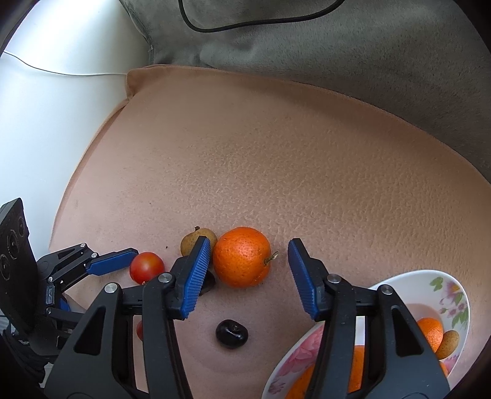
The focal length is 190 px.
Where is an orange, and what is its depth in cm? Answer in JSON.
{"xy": [241, 256], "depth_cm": 10.7}
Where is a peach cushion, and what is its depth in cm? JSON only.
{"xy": [276, 147], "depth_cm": 16.2}
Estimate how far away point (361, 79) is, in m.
0.109
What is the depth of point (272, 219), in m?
0.141
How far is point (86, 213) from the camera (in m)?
0.203
